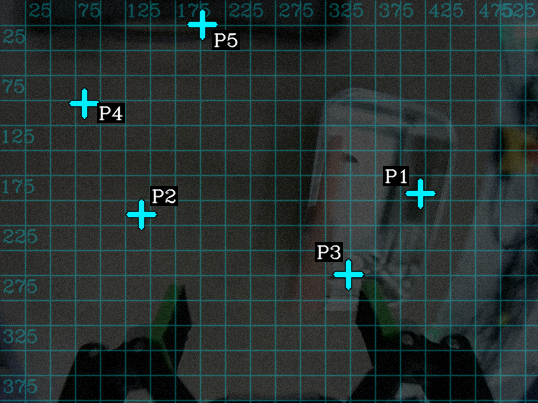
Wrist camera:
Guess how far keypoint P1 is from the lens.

270 millimeters

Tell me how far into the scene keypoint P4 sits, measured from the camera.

223 millimeters

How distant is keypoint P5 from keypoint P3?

277 millimeters

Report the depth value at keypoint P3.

307 millimeters

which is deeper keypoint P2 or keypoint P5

Keypoint P2

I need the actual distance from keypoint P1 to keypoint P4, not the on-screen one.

322 millimeters

